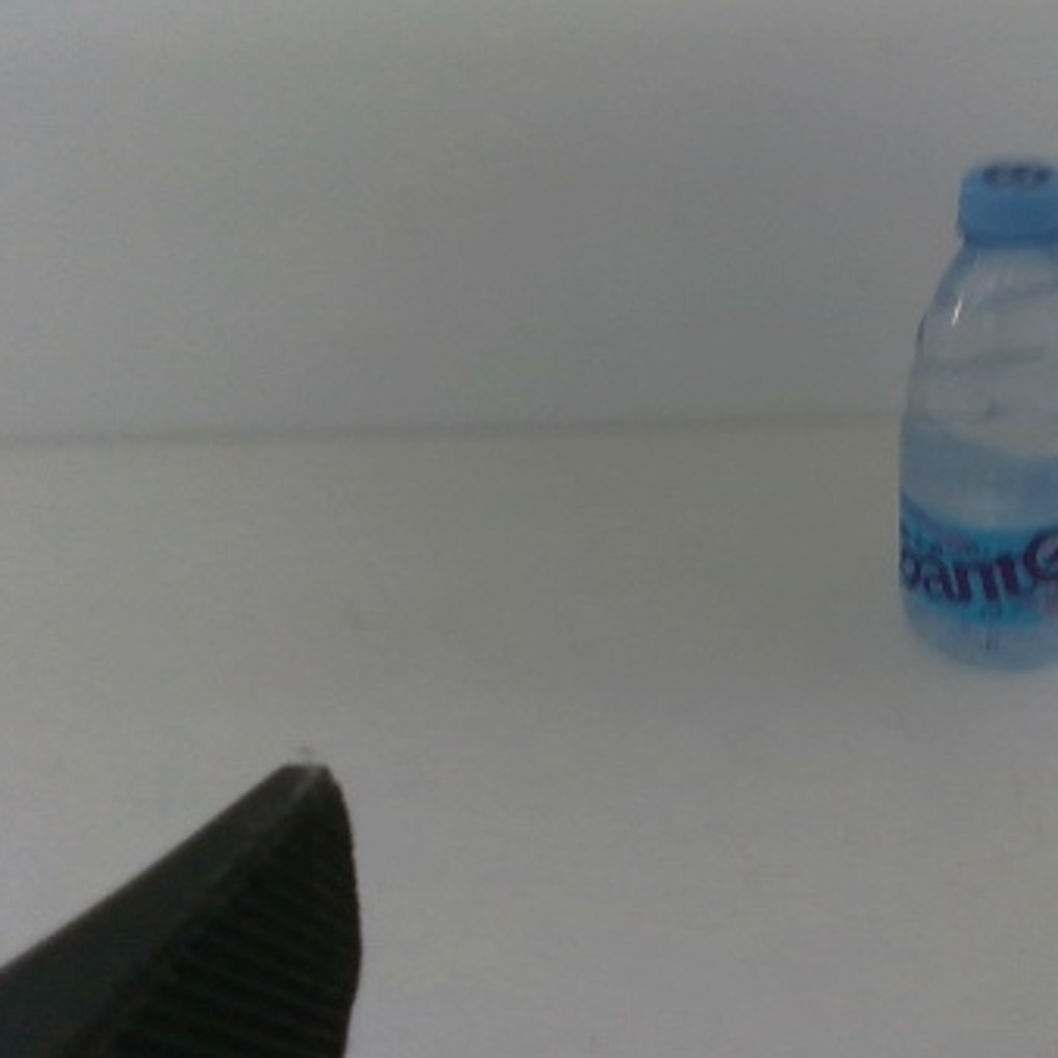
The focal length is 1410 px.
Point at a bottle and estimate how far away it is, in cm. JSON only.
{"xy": [1009, 407], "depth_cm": 42.1}
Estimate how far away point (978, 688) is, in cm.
46.5
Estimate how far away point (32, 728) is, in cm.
47.3
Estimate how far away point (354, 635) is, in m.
0.507
